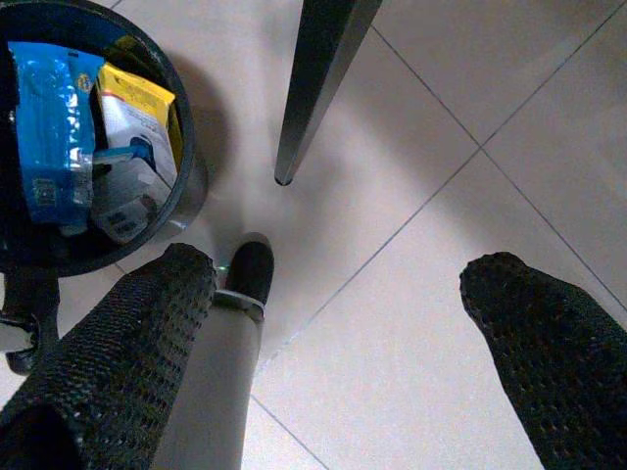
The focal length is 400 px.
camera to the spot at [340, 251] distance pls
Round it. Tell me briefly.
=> From the viewpoint of this photo, the spot at [340, 251] is 62 cm away.
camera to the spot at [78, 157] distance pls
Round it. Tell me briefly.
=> From the viewpoint of this photo, the spot at [78, 157] is 47 cm away.
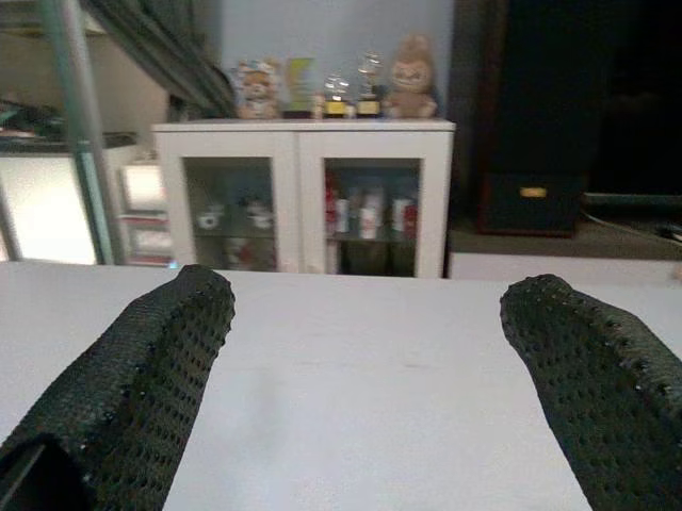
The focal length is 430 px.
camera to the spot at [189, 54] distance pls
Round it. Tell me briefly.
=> From the viewpoint of this photo, the spot at [189, 54] is 113 cm away.
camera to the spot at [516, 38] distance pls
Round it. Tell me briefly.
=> From the viewpoint of this photo, the spot at [516, 38] is 83 cm away.
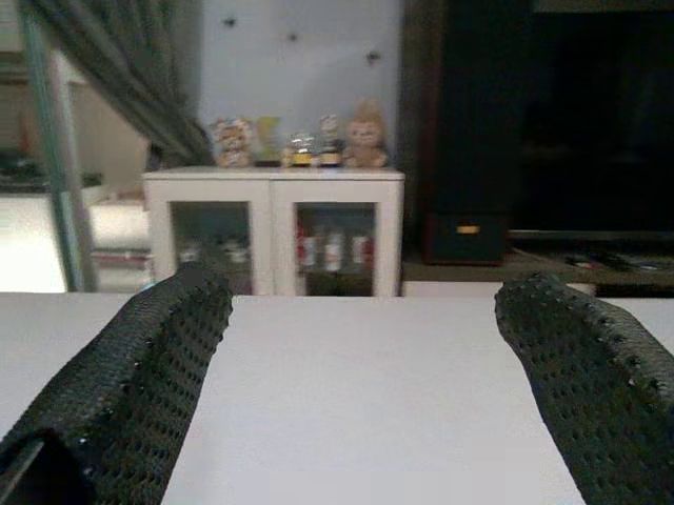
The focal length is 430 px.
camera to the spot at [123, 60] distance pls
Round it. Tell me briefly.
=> From the viewpoint of this photo, the spot at [123, 60] is 123 cm away.
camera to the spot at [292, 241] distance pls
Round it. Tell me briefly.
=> From the viewpoint of this photo, the spot at [292, 241] is 114 cm away.
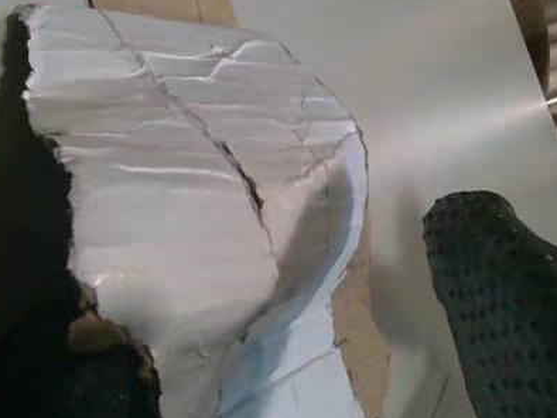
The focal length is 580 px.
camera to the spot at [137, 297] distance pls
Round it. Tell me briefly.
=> From the viewpoint of this photo, the spot at [137, 297] is 8 cm away.
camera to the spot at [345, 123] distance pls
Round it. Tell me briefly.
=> From the viewpoint of this photo, the spot at [345, 123] is 15 cm away.
